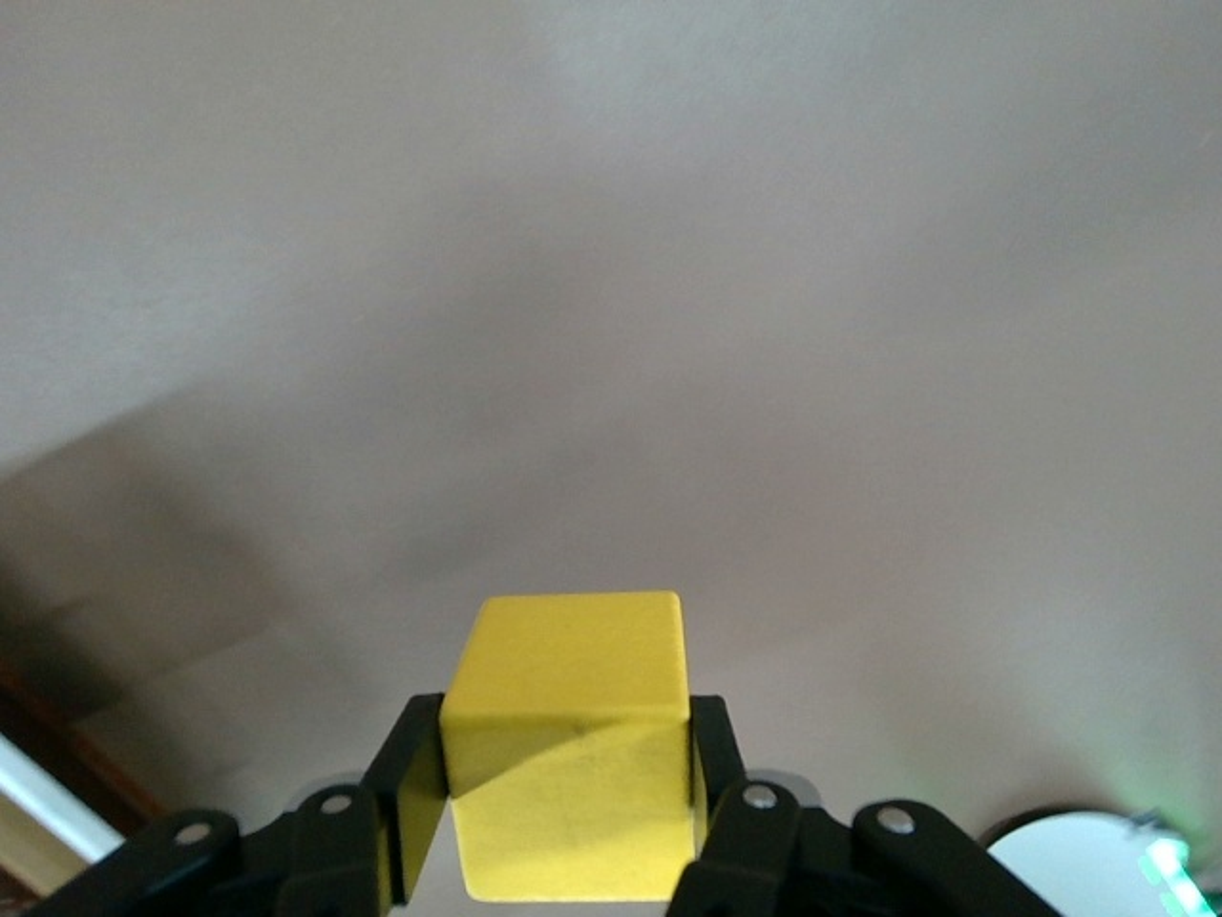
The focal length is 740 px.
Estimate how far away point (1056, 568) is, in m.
0.49
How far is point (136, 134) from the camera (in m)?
0.37
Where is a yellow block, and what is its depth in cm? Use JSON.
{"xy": [569, 755], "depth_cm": 13.9}
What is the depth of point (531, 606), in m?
0.18
